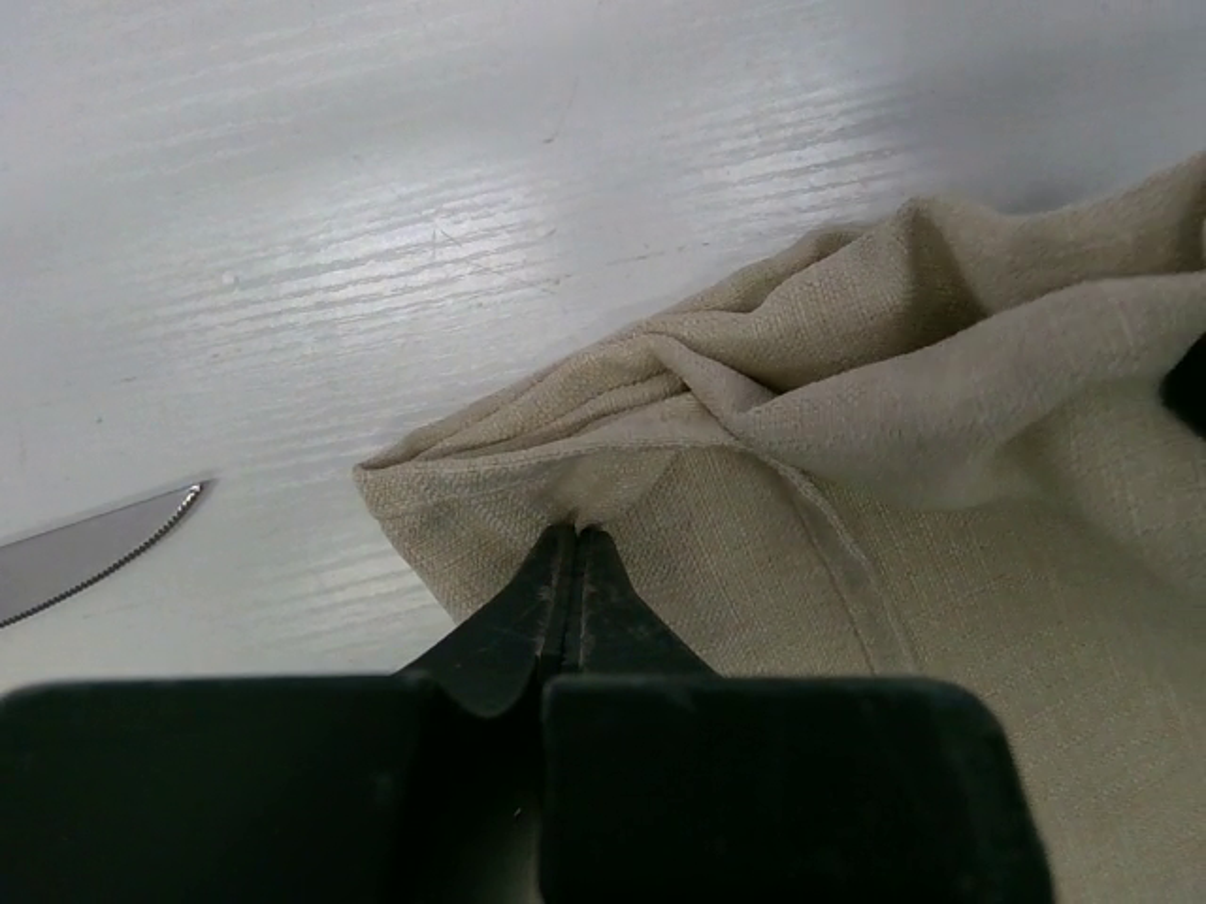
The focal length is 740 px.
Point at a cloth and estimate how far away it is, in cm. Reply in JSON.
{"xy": [894, 452], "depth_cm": 11.5}
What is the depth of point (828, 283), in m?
0.13
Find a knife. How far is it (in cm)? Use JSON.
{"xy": [48, 565], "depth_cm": 15.9}
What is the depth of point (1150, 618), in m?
0.15
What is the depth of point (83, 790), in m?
0.03
